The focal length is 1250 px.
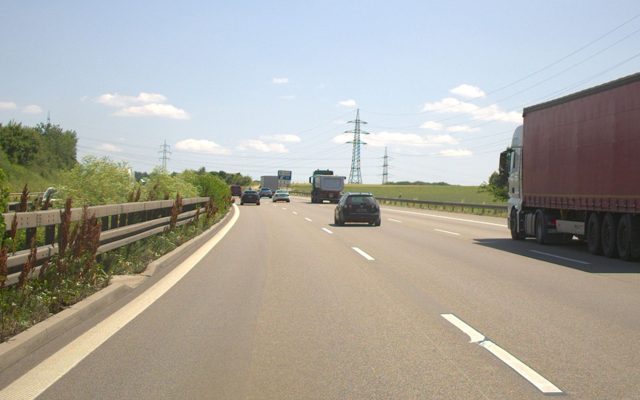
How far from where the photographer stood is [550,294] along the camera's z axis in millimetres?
19183

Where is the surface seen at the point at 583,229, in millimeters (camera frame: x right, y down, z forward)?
(6730, 734, 31780)

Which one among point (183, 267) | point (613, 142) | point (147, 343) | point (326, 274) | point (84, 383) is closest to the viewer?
point (84, 383)

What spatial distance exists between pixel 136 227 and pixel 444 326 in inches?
460

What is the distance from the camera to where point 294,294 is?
18971 millimetres

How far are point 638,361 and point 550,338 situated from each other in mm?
1931

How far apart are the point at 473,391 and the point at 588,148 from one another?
22413 millimetres

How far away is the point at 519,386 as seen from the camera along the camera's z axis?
10.0 m

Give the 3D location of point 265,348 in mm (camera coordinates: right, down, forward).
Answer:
(-540, 1452, 12222)

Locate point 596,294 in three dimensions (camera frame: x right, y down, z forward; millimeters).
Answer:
(4245, 1443, 19160)

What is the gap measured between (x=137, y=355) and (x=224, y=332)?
6.98 feet

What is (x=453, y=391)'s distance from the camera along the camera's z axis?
381 inches

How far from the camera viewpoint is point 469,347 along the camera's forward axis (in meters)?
12.5

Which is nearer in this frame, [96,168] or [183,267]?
[183,267]

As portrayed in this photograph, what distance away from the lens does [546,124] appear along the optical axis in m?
36.2

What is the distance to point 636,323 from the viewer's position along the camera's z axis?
14901mm

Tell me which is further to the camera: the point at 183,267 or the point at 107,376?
the point at 183,267

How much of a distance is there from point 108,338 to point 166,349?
3.62ft

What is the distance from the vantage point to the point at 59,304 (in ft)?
45.8

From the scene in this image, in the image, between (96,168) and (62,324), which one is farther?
(96,168)

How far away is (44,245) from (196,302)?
11.1ft

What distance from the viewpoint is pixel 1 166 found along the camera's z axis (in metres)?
11.4

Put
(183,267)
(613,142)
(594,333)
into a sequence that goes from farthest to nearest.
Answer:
(613,142) > (183,267) > (594,333)
